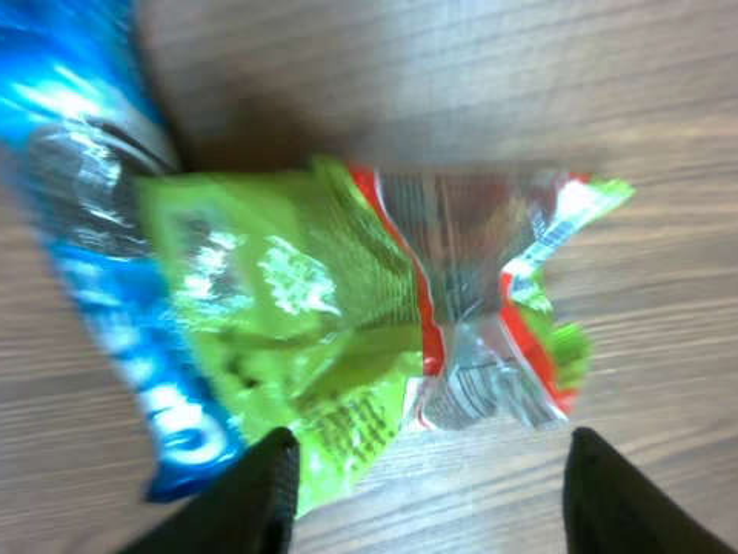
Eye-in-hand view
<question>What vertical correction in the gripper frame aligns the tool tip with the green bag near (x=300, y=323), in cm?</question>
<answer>It's 2.3 centimeters down in the gripper's frame.</answer>
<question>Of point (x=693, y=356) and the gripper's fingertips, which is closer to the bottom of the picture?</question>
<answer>The gripper's fingertips are closer to the bottom edge than point (x=693, y=356).</answer>
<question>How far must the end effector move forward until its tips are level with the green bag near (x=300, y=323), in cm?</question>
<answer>8.5 centimeters along the approach axis.</answer>
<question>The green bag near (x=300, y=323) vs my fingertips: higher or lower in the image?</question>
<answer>The green bag near (x=300, y=323) is higher in the image.</answer>
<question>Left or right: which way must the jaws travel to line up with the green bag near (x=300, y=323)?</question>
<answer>Pretty sure it's left.</answer>
